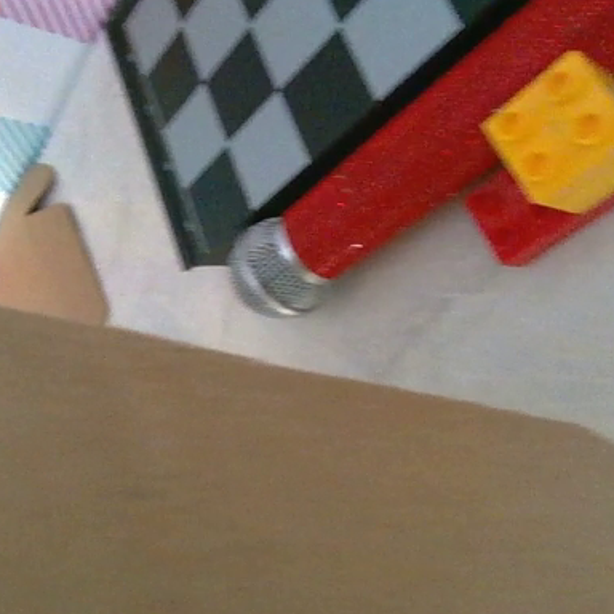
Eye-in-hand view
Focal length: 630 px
**If the yellow brick seen at 579,130 drifted to the right in the image and the red cylinder seen at 462,127 didn't move, would the two get closer horizontally?**
No.

**A person faces the camera. To push the red cylinder seen at 462,127 toward the yellow brick seen at 579,130, which way should they slide it, their right or left?**
Left.

